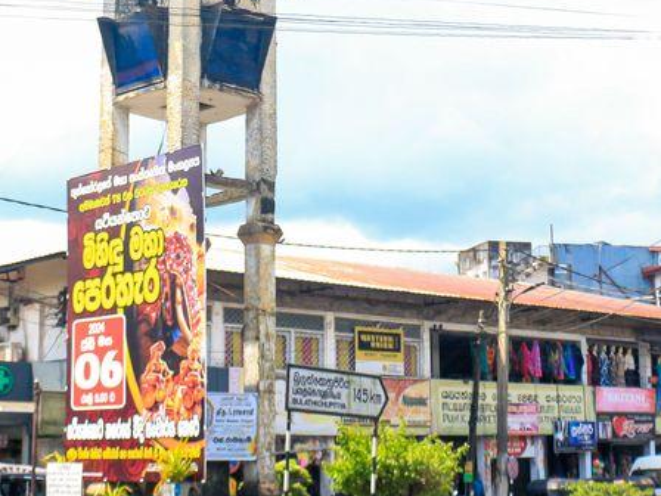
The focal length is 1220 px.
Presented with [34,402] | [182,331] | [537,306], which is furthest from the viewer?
[537,306]

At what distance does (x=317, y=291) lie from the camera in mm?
34087

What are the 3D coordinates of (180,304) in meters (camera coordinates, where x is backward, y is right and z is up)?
(-21.14, -2.61, -0.99)

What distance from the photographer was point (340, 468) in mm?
24452

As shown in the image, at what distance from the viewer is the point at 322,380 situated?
2273 cm

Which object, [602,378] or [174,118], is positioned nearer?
[174,118]

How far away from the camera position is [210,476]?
22378mm

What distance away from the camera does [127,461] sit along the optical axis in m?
21.7

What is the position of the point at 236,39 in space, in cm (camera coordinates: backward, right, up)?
(-2479, -193, 429)

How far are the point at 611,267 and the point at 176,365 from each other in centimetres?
4615

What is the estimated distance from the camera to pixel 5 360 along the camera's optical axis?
32301 mm

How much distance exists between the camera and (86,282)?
23.1 meters

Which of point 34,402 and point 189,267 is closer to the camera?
point 189,267

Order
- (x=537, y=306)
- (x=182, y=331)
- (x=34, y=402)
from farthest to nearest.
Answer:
(x=537, y=306) > (x=34, y=402) > (x=182, y=331)

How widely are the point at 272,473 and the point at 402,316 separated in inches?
581

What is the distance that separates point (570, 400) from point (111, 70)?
22698mm

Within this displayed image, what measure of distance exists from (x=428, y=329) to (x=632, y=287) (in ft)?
94.8

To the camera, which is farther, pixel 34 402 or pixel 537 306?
pixel 537 306

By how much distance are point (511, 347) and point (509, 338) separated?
0.75m

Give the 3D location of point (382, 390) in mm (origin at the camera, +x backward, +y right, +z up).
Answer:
(-23225, 973, -2675)

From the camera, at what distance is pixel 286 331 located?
33806mm

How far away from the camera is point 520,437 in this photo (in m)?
40.3

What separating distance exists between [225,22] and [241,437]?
328 inches
